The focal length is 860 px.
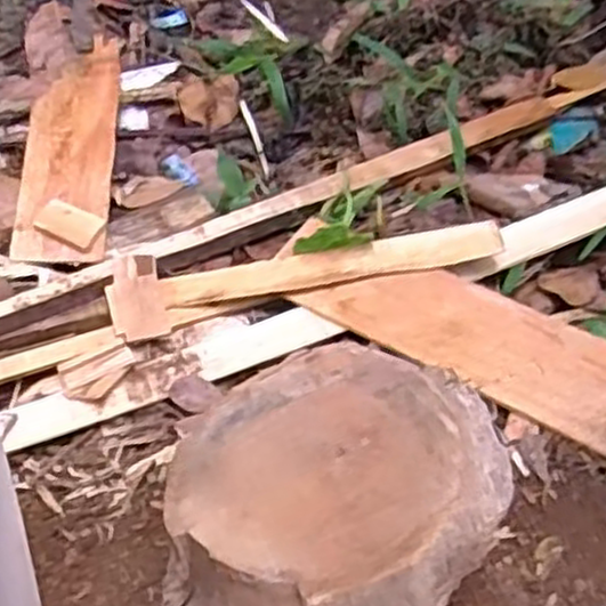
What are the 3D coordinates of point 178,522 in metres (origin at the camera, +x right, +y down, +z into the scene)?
(-0.078, 0.137, 0.536)

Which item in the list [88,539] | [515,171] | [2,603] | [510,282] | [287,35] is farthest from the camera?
[287,35]

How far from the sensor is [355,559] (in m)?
0.508

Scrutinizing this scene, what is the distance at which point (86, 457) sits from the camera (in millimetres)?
813

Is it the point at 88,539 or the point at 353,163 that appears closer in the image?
the point at 88,539

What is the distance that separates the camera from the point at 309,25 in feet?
4.115

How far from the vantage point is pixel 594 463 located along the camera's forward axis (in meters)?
0.743

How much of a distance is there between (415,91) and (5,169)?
54.9 cm

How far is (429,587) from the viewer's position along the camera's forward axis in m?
0.556

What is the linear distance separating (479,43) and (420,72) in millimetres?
116

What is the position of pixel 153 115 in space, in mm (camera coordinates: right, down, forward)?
(-195, -244, 1119)

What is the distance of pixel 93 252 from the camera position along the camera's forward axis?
97.3 cm

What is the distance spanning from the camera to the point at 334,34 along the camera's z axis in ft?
4.067

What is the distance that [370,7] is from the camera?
1.256 metres

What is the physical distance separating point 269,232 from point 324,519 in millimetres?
540

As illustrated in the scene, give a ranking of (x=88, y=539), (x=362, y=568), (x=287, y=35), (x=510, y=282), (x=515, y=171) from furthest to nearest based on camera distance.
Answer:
(x=287, y=35) → (x=515, y=171) → (x=510, y=282) → (x=88, y=539) → (x=362, y=568)

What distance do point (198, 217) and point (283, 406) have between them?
0.462m

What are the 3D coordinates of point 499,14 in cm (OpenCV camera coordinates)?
(29.3, -43.2, 131.7)

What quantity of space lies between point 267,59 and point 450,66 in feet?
0.854

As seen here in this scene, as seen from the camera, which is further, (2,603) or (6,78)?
(6,78)

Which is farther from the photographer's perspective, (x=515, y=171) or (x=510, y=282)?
(x=515, y=171)

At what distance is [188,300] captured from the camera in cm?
93.0

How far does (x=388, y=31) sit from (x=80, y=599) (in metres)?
0.893
